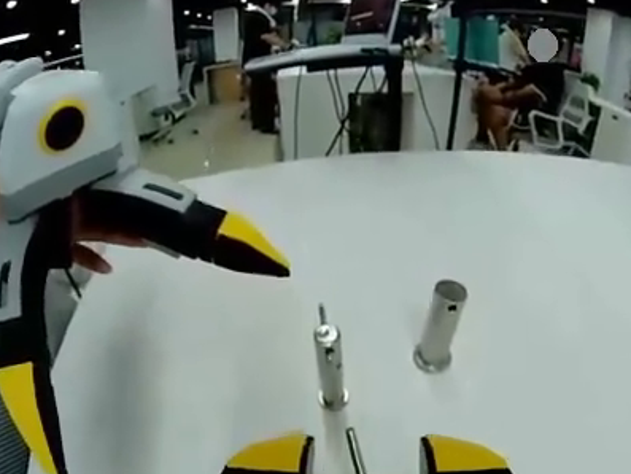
Input: What's the distance to the spot at 142,450 from the camera position, in cm? Leave out the unit.
Output: 16.3
Input: Give me the depth of the spot at 204,29. Answer in cm. Leave out the unit.
Output: 417.5
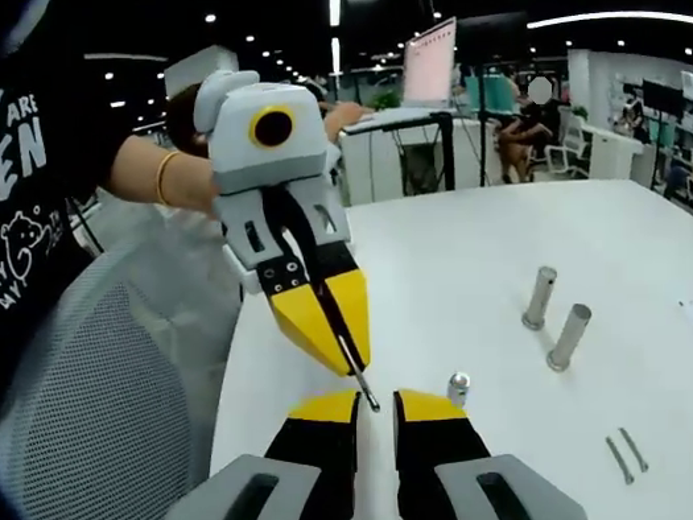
Input: What's the distance to the spot at 335,228 from the camera position, in cm? Leave out the unit.
Output: 16.0
Input: Give me the depth of the spot at 400,329. Answer in cm. Leave out the unit.
Output: 27.1
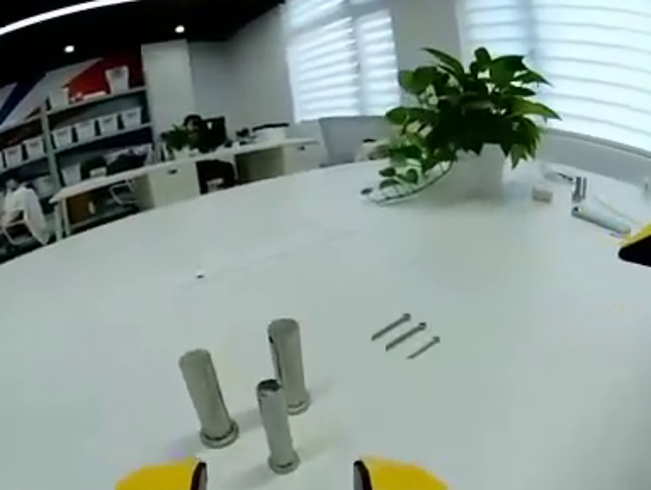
Input: What's the distance to the spot at 94,414 from the camera position, in cm? Leave out the unit.
Output: 21.3
Input: Give me the depth of the spot at 235,252. Answer in cm. Leave out the unit.
Output: 53.3
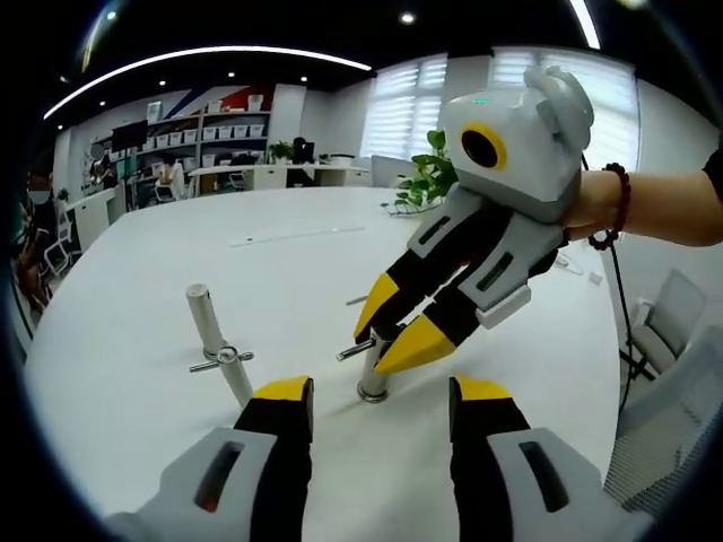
Input: What's the distance to the spot at 449,103 from the camera position, in cm? Leave out the unit.
Output: 9.8
Input: Give me the depth of the spot at 566,291. Answer in cm. Leave out the unit.
Output: 40.3
